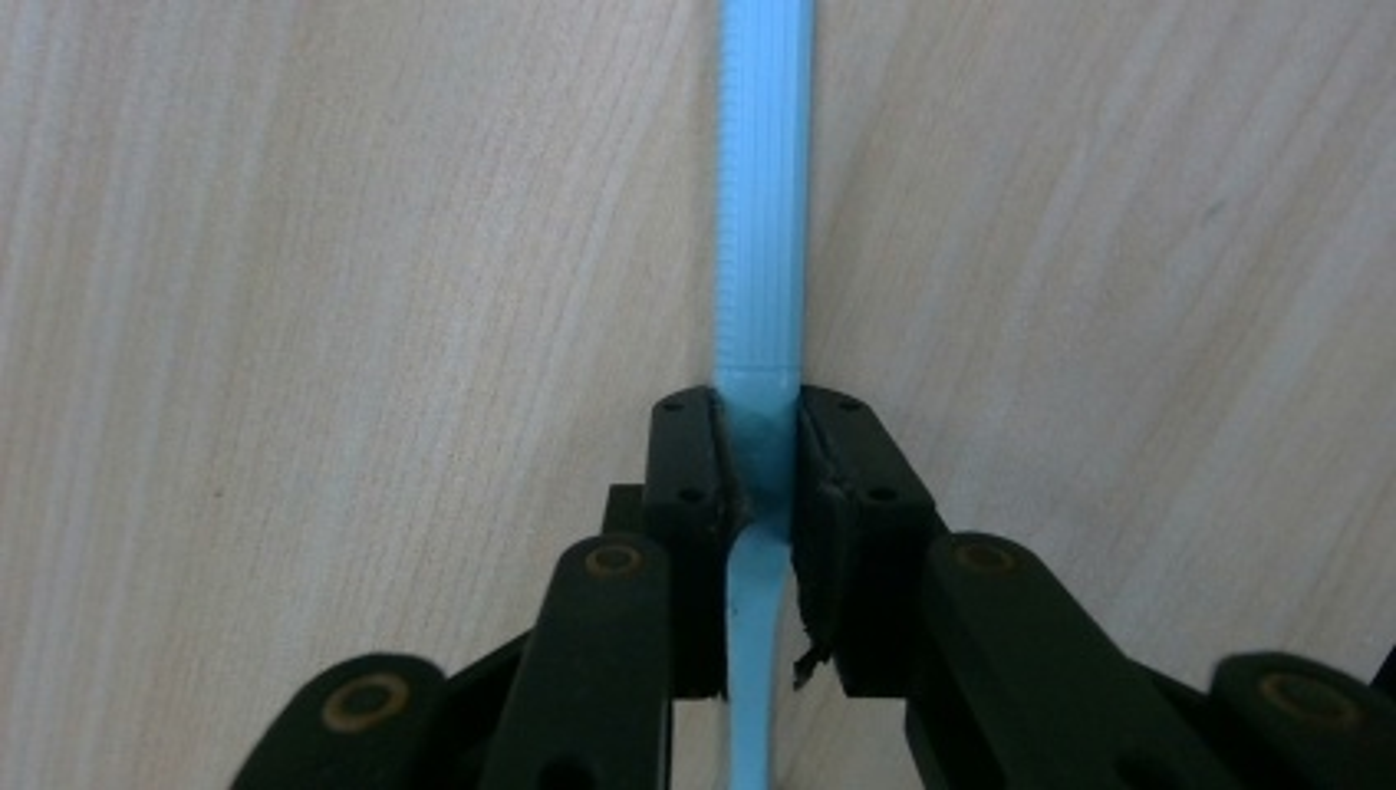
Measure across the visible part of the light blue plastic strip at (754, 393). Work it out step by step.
Physical span ≈ 1.0 cm
Edge pixels: (715, 393), (798, 395)
Span in pixels = √((798 − 715)² + (395 − 393)²) = 83 px
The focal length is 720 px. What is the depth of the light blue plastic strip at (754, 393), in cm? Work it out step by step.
Distance from the camera = focal length × physical span ÷ span in pixels = 720 × 1.0 ÷ 83 = 8.7 cm
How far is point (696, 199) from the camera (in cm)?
10.0
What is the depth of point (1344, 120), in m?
0.098
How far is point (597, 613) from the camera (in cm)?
6.1
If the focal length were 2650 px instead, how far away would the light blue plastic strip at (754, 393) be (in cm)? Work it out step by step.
Distance from the camera = focal length × physical span ÷ span in pixels = 2650 × 1.0 ÷ 83 = 31.9 cm
